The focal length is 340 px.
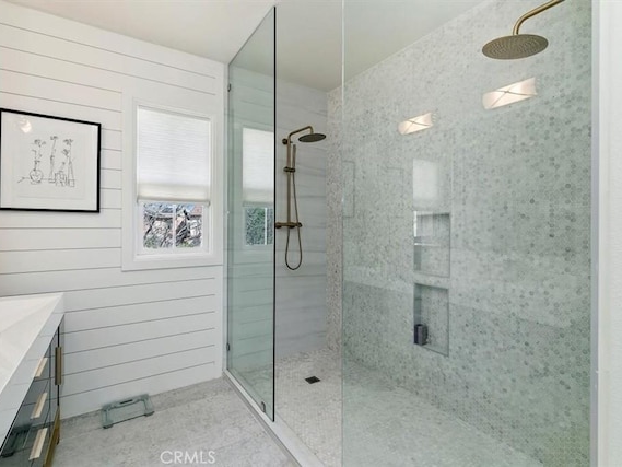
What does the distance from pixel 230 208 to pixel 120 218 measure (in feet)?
2.61

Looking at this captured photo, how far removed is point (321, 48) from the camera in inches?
102

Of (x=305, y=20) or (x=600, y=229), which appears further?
(x=305, y=20)

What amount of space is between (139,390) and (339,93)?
9.55ft

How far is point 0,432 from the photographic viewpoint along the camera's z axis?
822 mm

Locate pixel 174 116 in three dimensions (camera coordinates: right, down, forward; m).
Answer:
(-1.08, -0.93, 2.72)

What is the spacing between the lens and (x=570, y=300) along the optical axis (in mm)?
1236

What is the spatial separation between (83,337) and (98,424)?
1.89 ft

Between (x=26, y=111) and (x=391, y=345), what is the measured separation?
9.11ft

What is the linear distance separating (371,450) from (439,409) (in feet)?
1.47

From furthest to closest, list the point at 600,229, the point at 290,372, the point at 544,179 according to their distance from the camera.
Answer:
the point at 290,372
the point at 544,179
the point at 600,229

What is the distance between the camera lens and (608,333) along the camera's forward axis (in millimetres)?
761

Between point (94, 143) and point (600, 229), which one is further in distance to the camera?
point (94, 143)

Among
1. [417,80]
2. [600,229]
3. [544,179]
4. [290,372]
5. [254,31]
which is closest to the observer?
[600,229]

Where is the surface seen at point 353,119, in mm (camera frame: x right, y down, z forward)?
(292, -776, 2315)

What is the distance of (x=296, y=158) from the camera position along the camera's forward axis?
10.2 feet

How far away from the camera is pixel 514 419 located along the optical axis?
4.89 ft

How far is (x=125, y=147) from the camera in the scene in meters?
2.48

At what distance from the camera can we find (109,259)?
2452 millimetres

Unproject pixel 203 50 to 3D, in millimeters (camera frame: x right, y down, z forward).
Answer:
(-841, -1437, 2690)

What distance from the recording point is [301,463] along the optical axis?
5.91ft

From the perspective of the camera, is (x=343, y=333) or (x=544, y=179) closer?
(x=544, y=179)

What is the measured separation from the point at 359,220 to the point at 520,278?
991 millimetres
